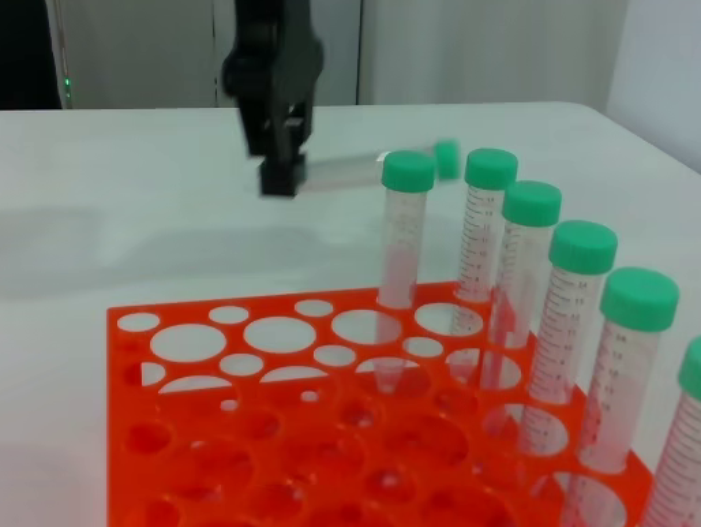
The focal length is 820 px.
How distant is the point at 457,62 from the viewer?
134.8 centimetres

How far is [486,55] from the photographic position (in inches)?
48.61

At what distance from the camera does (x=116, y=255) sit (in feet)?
1.693

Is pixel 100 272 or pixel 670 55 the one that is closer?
pixel 100 272

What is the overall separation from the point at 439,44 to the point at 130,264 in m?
1.038

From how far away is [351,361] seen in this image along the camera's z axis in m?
0.340

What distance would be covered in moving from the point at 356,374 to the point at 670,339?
9.67 inches

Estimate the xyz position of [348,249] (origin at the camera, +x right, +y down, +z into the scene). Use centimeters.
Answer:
(-0.1, -1.0, 55.1)

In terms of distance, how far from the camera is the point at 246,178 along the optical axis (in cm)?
64.2

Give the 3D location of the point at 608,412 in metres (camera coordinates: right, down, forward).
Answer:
(0.080, 0.046, 0.259)

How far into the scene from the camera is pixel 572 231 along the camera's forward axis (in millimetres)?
265

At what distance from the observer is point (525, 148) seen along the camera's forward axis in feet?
2.497

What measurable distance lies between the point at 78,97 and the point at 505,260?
1.837 metres

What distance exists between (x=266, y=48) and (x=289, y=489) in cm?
24.1

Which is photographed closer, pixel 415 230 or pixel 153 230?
pixel 415 230

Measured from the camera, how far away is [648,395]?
43.7 centimetres

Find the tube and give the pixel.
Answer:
[351,168]
